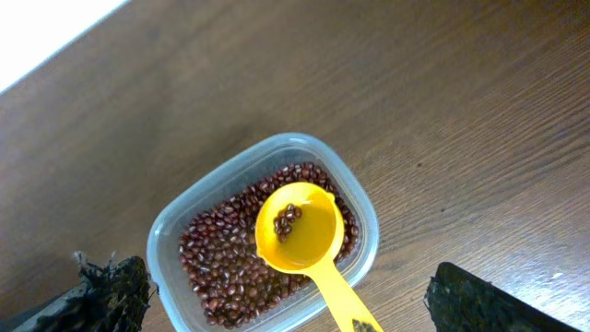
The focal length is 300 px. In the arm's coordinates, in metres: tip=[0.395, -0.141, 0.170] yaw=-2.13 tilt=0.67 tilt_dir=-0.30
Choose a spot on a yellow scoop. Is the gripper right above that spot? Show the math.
Yellow scoop: at (301, 256)
Going straight down, the gripper lands at: (324, 252)
Error right in the image ≈ -0.018 m
Error up in the image ≈ -0.004 m
Image right, in the arm's axes = (cos(yaw), sin(yaw)) = (cos(-2.13), sin(-2.13)) = (-0.531, -0.848)
Image up, in the arm's axes = (-sin(yaw), cos(yaw)) = (0.848, -0.531)
Move = error right × image right + error up × image up = -0.018 × (-0.531, -0.848) + (-0.004) × (0.848, -0.531) = (0.006, 0.017) m
Goal = tip + move = (0.395, -0.141) + (0.006, 0.017) = (0.401, -0.124) m
Length of the move = √(0.006² + 0.017²) = 0.018 m
Lined up (within 0.02 m)? 0.018 < 0.02, so yes
